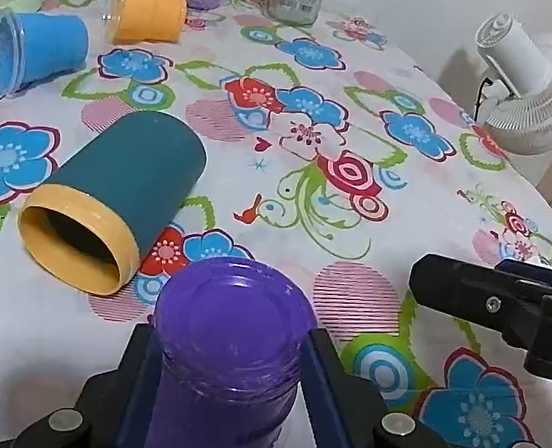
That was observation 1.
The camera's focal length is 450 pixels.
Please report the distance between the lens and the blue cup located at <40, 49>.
312 mm.
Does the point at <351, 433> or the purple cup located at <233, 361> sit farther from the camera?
The purple cup located at <233, 361>.
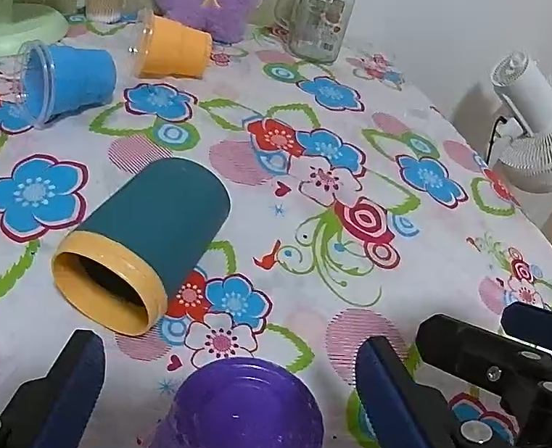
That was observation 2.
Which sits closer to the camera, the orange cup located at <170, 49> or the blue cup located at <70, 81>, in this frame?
The blue cup.
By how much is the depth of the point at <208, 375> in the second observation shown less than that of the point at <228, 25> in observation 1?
384 mm.
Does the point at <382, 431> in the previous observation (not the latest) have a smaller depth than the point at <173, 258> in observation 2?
Yes.
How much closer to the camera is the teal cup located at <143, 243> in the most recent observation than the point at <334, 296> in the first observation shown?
42 mm.
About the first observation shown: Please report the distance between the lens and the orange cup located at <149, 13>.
407 mm.
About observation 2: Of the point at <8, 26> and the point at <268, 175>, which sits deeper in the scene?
The point at <8, 26>.
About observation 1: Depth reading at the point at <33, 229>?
210 mm.
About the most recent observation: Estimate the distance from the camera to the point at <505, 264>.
372 mm.
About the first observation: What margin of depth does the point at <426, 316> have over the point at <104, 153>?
46 mm.
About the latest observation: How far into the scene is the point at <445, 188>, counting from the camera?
438 mm.
